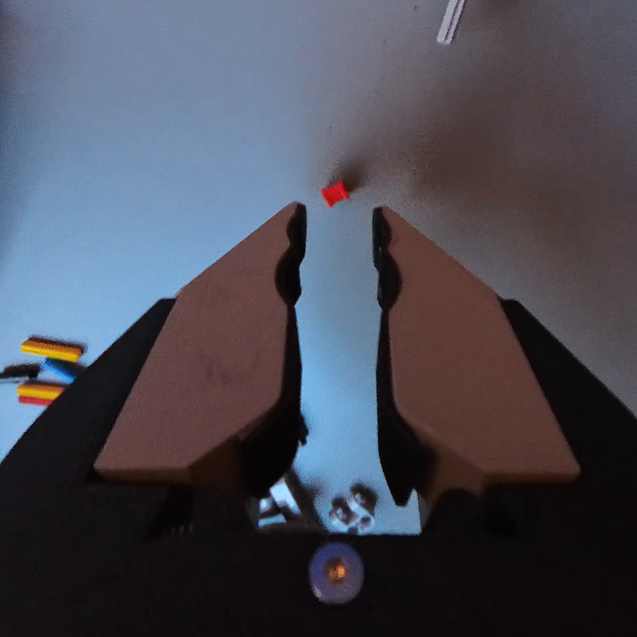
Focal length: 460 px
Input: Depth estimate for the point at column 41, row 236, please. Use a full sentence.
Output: In this image, the depth of the point at column 41, row 236 is roughly 17.7 centimeters.
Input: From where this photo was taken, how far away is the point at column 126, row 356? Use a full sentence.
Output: From the viewpoint of this photo, the point at column 126, row 356 is 8.5 centimeters away.
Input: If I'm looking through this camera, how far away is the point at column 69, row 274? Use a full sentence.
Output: The camera sees the point at column 69, row 274 at a depth of 18.3 centimeters.
